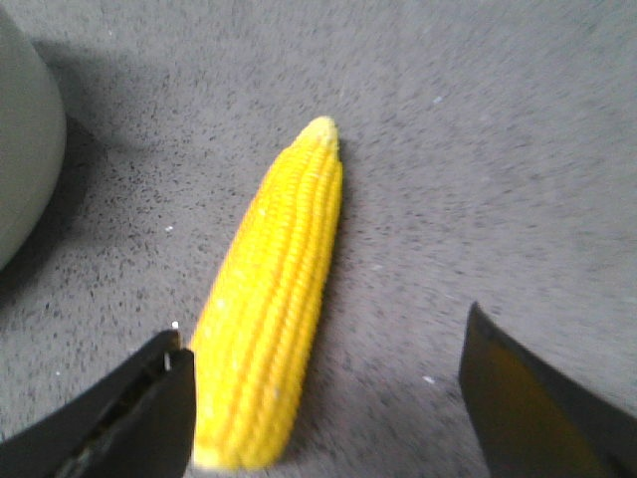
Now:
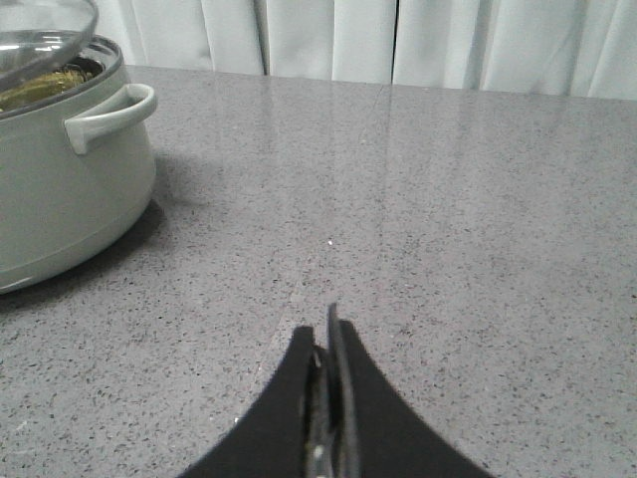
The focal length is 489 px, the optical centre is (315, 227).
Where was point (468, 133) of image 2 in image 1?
out of view
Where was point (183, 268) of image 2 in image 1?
[125, 280]
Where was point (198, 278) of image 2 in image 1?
[148, 299]
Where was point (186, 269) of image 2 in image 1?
[130, 282]
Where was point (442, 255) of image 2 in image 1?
[498, 232]
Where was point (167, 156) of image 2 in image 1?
[87, 52]
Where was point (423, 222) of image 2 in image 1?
[468, 165]
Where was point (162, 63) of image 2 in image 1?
out of view
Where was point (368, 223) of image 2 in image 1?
[387, 173]
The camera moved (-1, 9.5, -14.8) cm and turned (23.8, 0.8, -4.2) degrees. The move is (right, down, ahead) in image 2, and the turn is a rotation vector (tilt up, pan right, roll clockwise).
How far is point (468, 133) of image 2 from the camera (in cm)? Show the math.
Match in image 1: out of view, so can't triangulate
Depth by eye ≈ 57.8 cm
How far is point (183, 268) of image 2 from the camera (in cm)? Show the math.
Match in image 1: (125, 280)
Lens distortion: small
Corrected for the turn = (125, 280) rotated by (-23.8, -0.8, 4.2) degrees = (77, 492)
Disparity in y = 492 - 268 = 224 px
Pixels from centre = 492 - 227 = 265 px
Depth = (focal length × move down - pixels from centre × move ahead) / disparity = (489 × 9.5 - 265 × (-14.8)) / 224 = (4645.5 - (-3922)) / 224 = 8567.5 / 224 = 38.2 cm
